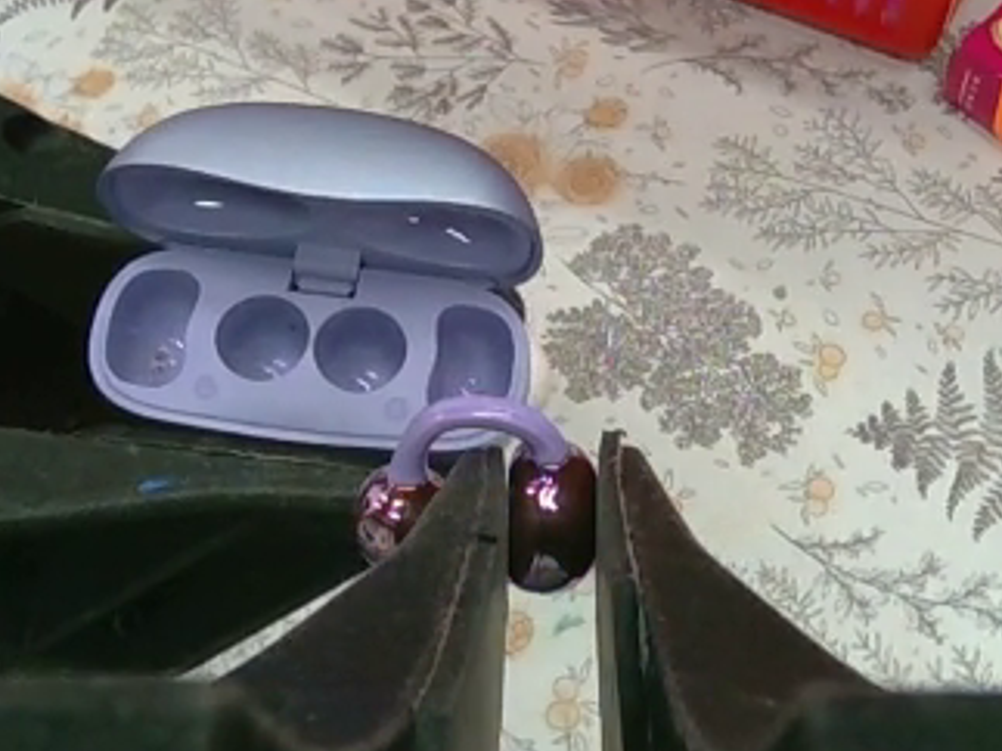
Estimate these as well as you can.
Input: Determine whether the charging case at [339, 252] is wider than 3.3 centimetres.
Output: yes
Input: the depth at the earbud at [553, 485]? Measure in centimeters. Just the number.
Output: 13.9
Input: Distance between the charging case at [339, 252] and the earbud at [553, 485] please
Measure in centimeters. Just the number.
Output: 6.1
